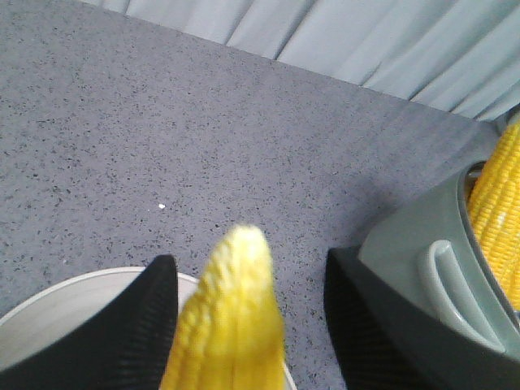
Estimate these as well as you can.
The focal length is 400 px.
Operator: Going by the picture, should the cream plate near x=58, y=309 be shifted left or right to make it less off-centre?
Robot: Right
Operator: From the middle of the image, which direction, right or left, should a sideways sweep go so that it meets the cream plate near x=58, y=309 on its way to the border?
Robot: Left
